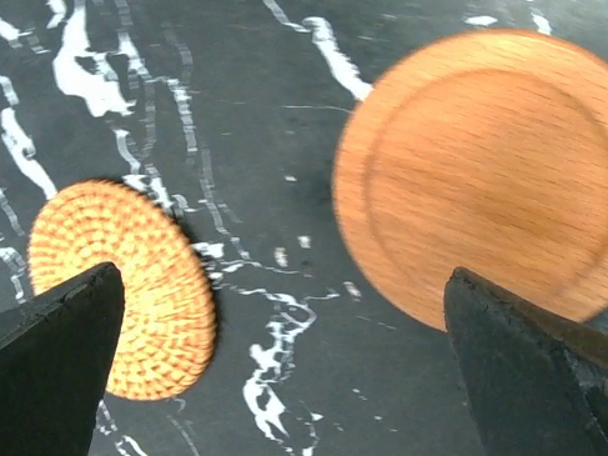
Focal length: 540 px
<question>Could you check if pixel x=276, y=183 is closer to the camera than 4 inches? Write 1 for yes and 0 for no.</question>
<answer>0</answer>
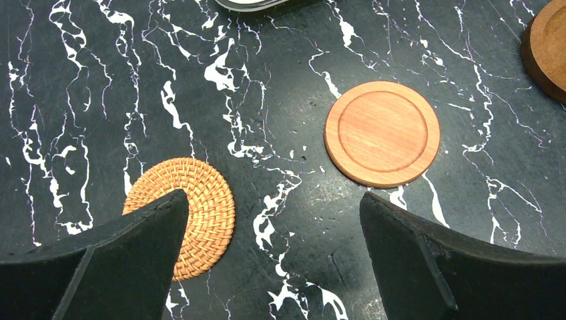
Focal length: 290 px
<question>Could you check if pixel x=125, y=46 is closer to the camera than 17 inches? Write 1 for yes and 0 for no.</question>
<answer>1</answer>
